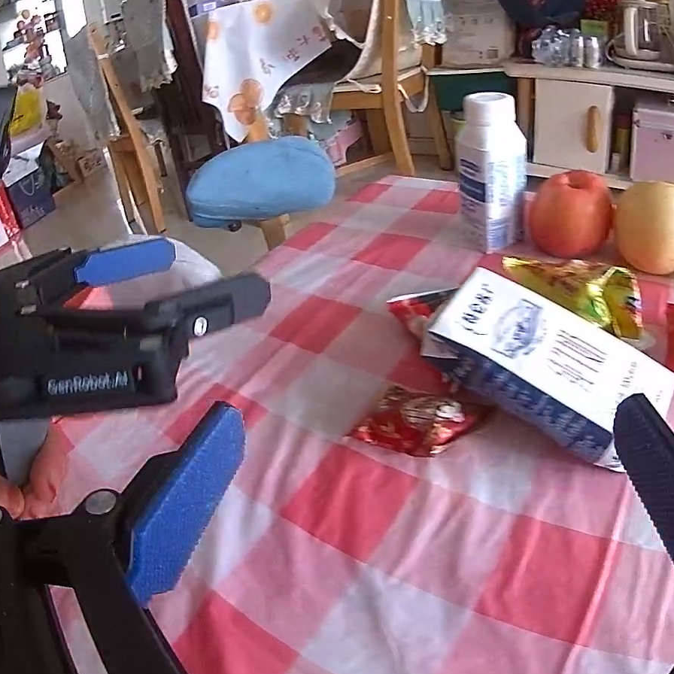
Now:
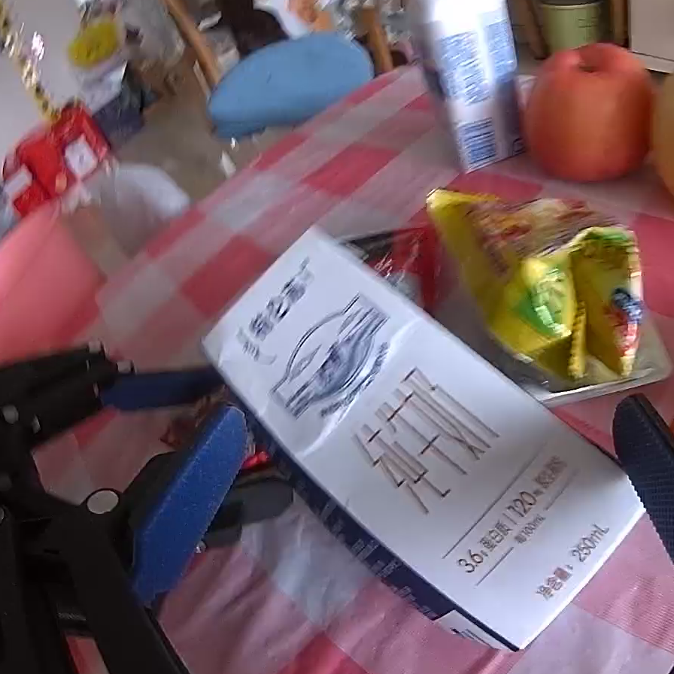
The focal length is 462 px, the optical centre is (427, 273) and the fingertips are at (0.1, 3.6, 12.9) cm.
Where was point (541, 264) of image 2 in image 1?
[595, 286]
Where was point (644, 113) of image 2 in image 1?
[609, 212]
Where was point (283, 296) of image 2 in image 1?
[478, 302]
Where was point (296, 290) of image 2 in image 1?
[484, 298]
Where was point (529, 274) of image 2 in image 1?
[590, 291]
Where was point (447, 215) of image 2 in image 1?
[519, 270]
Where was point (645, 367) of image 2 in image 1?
[641, 340]
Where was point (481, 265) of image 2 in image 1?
[557, 291]
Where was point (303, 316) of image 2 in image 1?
[495, 311]
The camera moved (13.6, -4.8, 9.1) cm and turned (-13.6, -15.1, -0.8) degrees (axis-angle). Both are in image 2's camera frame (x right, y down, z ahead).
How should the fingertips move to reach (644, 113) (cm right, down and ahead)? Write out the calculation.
Same point in image 1: (609, 212)
Lens distortion: noticeable, but triangulation still works here
With the camera's turn undone = (609, 212) rotated by (13.6, 15.1, 0.8) degrees = (793, 77)
Disparity in x = 793 - 644 = 149 px
Pixels from centre = 793 - 427 = 366 px
Depth = (focal length * move right - pixels from centre * move ahead) / disparity = (462 * 13.6 - 366 * 9.1) / 149 = (6283.2 - 3330.6) / 149 = 2952.6 / 149 = 19.8 cm
Right of the camera ~ 10.6 cm
Down from the camera ~ -7.8 cm
From the fingertips = (right, down, depth) - fingertips = (10.6, -7.8, 19.8) - (0.1, 3.6, 12.9) = (10.5, -11.4, 6.9) cm
Between the fingers? no
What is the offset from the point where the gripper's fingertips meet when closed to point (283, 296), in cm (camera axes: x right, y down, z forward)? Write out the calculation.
Same point in image 1: (478, 302)
Lens distortion: small
With the camera's turn undone = (478, 302) rotated by (13.6, 15.1, 0.8) degrees = (611, 191)
Disparity in x = 611 - 283 = 328 px
Pixels from centre = 611 - 427 = 184 px
Depth = (focal length * move right - pixels from centre * move ahead) / disparity = (462 * 13.6 - 184 * 9.1) / 328 = (6283.2 - 1674.4) / 328 = 4608.8 / 328 = 14.1 cm
Right of the camera ~ -4.6 cm
Down from the camera ~ 0.7 cm
From the fingertips = (right, down, depth) - fingertips = (-4.6, 0.7, 14.1) - (0.1, 3.6, 12.9) = (-4.7, -2.9, 1.2) cm
Between the fingers? no
